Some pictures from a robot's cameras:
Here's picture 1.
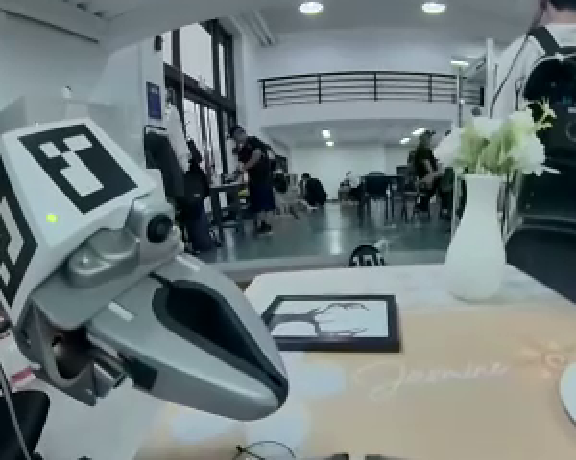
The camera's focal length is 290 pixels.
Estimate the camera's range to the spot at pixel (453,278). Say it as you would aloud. Forty-two centimetres.
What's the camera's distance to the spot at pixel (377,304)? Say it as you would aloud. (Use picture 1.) Forty-one centimetres.
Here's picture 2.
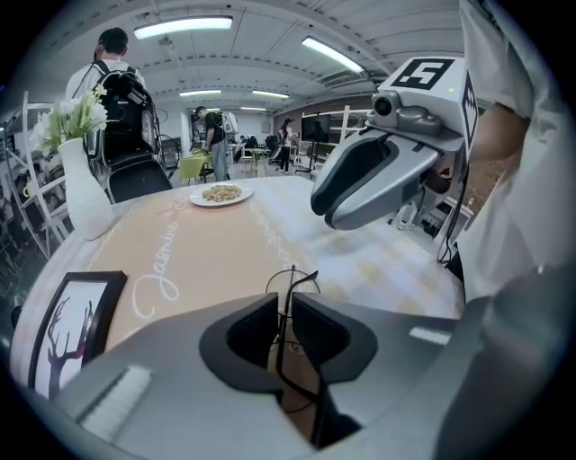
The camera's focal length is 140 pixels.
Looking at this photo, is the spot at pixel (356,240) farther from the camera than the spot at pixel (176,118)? No.
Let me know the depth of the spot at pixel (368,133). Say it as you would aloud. Eleven centimetres.
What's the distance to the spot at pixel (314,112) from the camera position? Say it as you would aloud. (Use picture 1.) Five hundred centimetres.
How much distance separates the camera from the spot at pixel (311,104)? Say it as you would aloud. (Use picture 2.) Three hundred fifty-one centimetres.
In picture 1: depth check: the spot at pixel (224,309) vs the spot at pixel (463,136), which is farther The spot at pixel (463,136).
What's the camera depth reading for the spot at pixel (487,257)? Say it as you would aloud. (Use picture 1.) Thirty-eight centimetres.
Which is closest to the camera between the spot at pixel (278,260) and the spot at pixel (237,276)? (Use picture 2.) The spot at pixel (237,276).
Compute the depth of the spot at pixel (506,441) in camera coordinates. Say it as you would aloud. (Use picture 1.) Fourteen centimetres.
